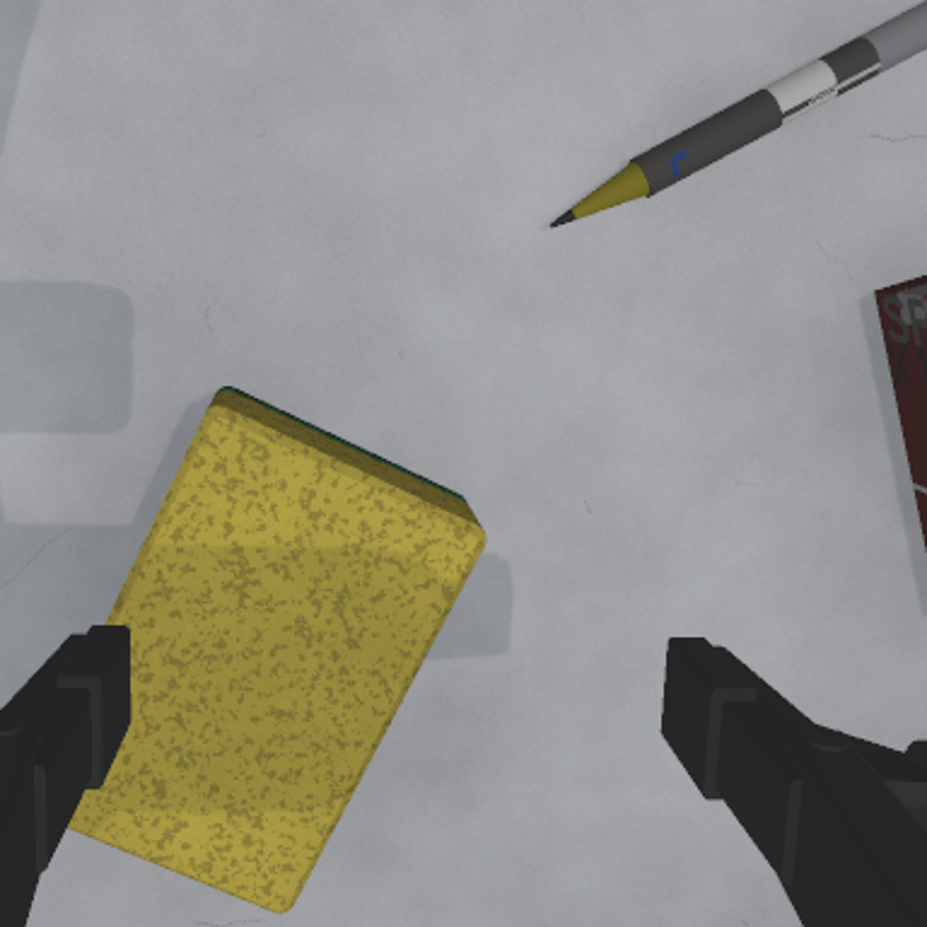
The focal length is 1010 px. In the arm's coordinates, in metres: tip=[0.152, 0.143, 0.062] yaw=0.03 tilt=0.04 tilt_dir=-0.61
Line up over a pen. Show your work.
Pen: pixel (795, 95)
Going straight down, the gripper lands at: (370, 545)
Error right in the image ~ 0.091 m
Error up in the image ~ 0.097 m
Image right, in the arm's axes = (cos(yaw), sin(yaw)) = (cos(0.03), sin(0.03)) = (1.000, 0.030)
Image up, in the arm's axes = (-sin(yaw), cos(yaw)) = (-0.030, 1.000)
Move = error right * image right + error up * image up = 0.091 * (1.000, 0.030) + 0.097 * (-0.030, 1.000) = (0.088, 0.100) m
Goal = tip + move = (0.152, 0.143) + (0.088, 0.100) = (0.240, 0.243) m
Length of the move = sqrt(0.088**2 + 0.100**2) = 0.133 m
Lined up to begin with (within 0.02 m)? 0.133 >= 0.02, so no
